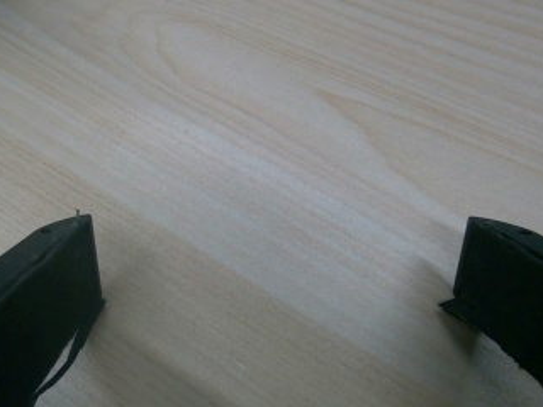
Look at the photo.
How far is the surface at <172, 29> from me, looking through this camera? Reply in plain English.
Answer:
The image puts the surface at <172, 29> at a depth of 0.140 meters.
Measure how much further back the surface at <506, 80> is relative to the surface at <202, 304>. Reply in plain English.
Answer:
The surface at <506, 80> is more remote from the camera than the surface at <202, 304> by 0.035 meters.
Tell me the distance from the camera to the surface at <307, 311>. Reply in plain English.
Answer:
Relative to the camera, the surface at <307, 311> sits at a depth of 0.100 meters.
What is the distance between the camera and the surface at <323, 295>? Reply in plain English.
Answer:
The distance from the camera to the surface at <323, 295> comes out to 0.102 meters.
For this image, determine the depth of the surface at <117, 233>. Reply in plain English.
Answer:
The distance from the camera to the surface at <117, 233> is 0.107 meters.
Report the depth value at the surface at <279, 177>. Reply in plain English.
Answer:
The distance from the camera to the surface at <279, 177> comes out to 0.117 meters.
